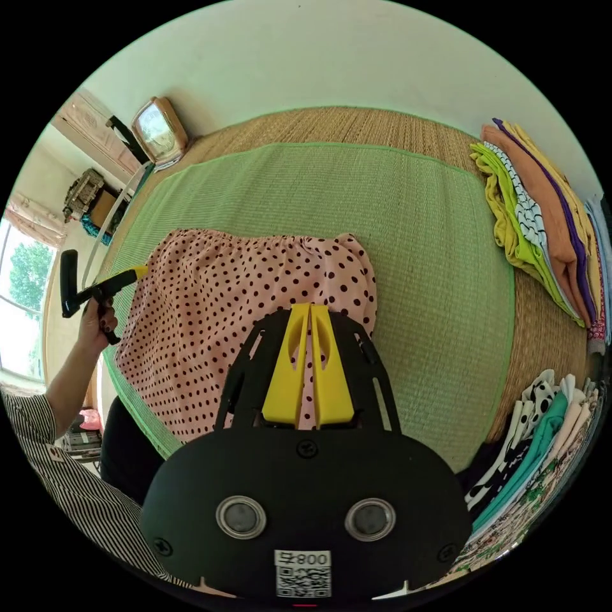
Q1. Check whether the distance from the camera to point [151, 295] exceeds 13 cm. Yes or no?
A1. yes

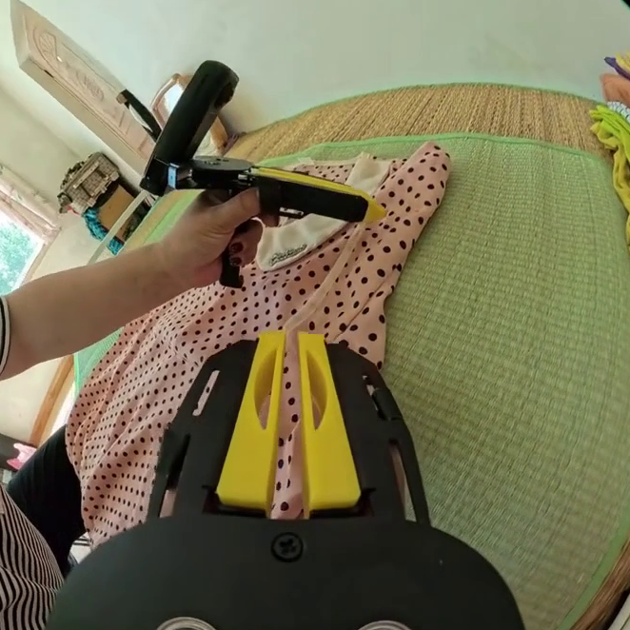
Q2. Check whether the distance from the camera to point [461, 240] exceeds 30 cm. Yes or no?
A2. no

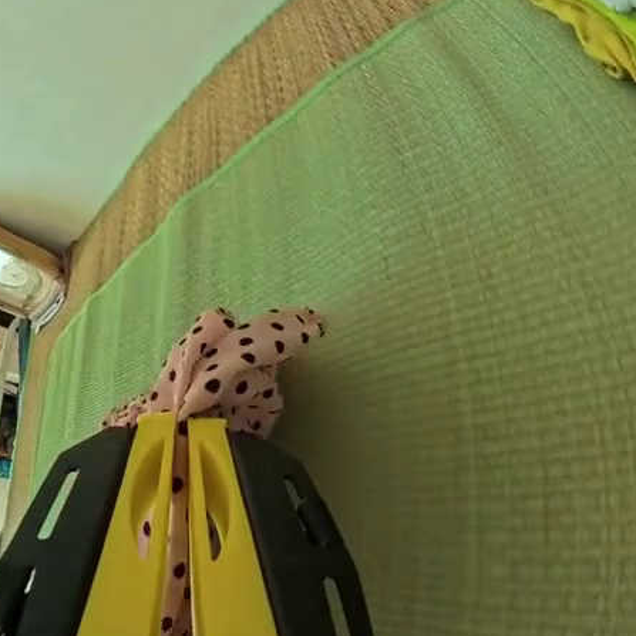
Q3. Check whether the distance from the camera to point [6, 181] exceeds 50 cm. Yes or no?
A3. yes

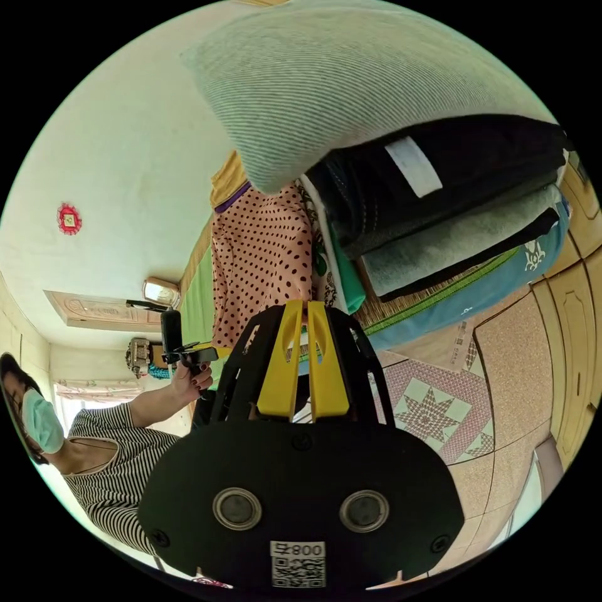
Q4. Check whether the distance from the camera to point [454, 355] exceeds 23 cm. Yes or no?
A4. yes

